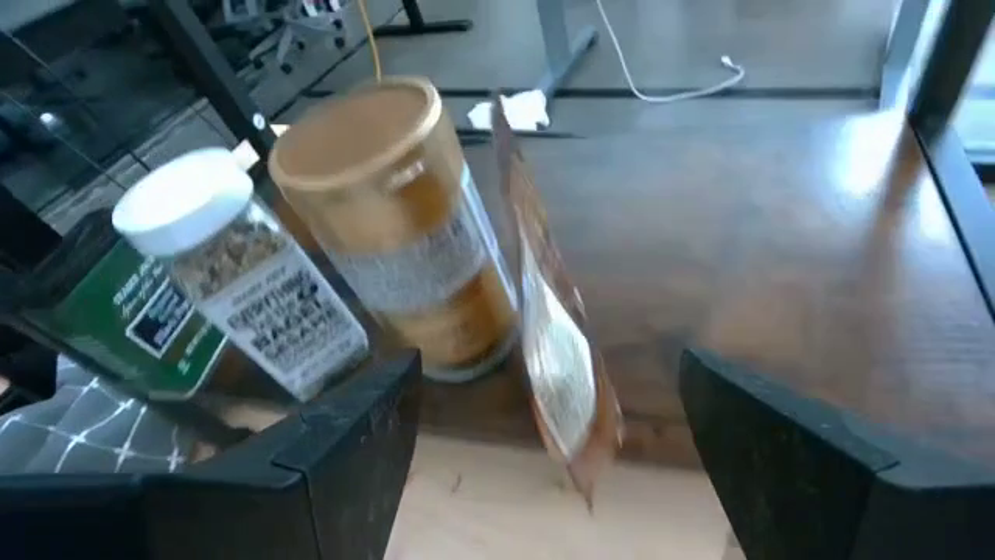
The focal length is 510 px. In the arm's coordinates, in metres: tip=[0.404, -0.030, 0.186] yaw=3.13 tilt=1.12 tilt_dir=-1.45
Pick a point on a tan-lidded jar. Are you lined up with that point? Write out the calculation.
Tan-lidded jar: pixel (408, 234)
Going straight down, the gripper lands at: (607, 506)
Offset right in the image ≈ -0.045 m
Offset up in the image ≈ 0.059 m
Image right, in the arm's axes = (cos(yaw), sin(yaw)) = (cos(3.13), sin(3.13)) = (-1.000, 0.012)
Image up, in the arm's axes = (-sin(yaw), cos(yaw)) = (-0.012, -1.000)
Move = offset right × image right + offset up × image up = -0.045 × (-1.000, 0.012) + 0.059 × (-0.012, -1.000) = (0.044, -0.060) m
New position = tip + move = (0.404, -0.030) + (0.044, -0.060) = (0.448, -0.090) m
Length of the move = √(0.044² + (-0.060)²) = 0.074 m
Lined up (within 0.02 m)? 0.074 ≥ 0.02, so no
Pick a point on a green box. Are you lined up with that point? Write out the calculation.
Green box: pixel (115, 311)
Going straight down, the gripper lands at: (607, 506)
Offset right in the image ≈ -0.200 m
Offset up in the image ≈ 0.081 m
Image right, in the arm's axes = (cos(yaw), sin(yaw)) = (cos(3.13), sin(3.13)) = (-1.000, 0.012)
Image up, in the arm's axes = (-sin(yaw), cos(yaw)) = (-0.012, -1.000)
Move = offset right × image right + offset up × image up = -0.200 × (-1.000, 0.012) + 0.081 × (-0.012, -1.000) = (0.199, -0.083) m
New position = tip + move = (0.404, -0.030) + (0.199, -0.083) = (0.603, -0.113) m
Length of the move = √(0.199² + (-0.083)²) = 0.216 m
Lined up (within 0.02 m)? 0.216 ≥ 0.02, so no
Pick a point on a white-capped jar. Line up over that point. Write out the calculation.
White-capped jar: pixel (233, 273)
Going straight down, the gripper lands at: (607, 506)
Offset right in the image ≈ -0.116 m
Offset up in the image ≈ 0.065 m
Image right, in the arm's axes = (cos(yaw), sin(yaw)) = (cos(3.13), sin(3.13)) = (-1.000, 0.012)
Image up, in the arm's axes = (-sin(yaw), cos(yaw)) = (-0.012, -1.000)
Move = offset right × image right + offset up × image up = -0.116 × (-1.000, 0.012) + 0.065 × (-0.012, -1.000) = (0.115, -0.066) m
New position = tip + move = (0.404, -0.030) + (0.115, -0.066) = (0.519, -0.096) m
Length of the move = √(0.115² + (-0.066)²) = 0.133 m
Lined up before the move (within 0.02 m)? 0.133 ≥ 0.02, so no
